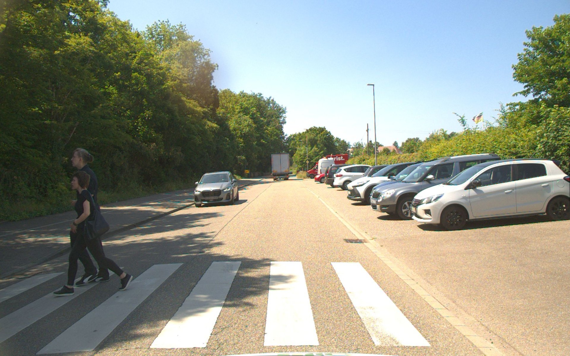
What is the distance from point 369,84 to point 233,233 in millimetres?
32892

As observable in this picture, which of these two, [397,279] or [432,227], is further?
[432,227]

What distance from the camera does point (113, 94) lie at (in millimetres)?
35385

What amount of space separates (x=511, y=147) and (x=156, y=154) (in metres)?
25.4

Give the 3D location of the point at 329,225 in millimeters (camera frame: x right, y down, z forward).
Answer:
(1152, 1378, 13755)

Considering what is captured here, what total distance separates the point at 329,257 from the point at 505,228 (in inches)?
176

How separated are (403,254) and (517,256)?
193 cm

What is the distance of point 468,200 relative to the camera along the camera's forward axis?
1133cm

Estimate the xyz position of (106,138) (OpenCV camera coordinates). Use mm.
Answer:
(-11049, -2075, 28961)

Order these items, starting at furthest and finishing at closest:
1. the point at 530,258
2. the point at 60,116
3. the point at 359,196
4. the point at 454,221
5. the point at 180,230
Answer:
the point at 60,116 > the point at 359,196 > the point at 180,230 > the point at 454,221 > the point at 530,258

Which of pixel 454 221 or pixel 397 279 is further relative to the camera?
pixel 454 221

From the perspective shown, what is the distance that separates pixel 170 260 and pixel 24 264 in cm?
300

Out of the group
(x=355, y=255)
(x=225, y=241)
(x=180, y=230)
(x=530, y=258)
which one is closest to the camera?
(x=530, y=258)

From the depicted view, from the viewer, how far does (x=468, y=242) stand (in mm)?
9407

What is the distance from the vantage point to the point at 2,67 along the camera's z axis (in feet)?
59.7

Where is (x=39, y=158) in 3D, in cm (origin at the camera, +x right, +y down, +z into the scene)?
(-1111, -70, 2124)

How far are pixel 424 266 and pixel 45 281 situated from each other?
604 cm

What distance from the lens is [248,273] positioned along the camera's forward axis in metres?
7.32

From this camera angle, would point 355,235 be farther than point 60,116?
No

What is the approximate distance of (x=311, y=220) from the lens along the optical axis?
1499cm

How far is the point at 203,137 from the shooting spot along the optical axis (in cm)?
5211

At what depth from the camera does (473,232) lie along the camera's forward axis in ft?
34.2

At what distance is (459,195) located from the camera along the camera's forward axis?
37.3 ft
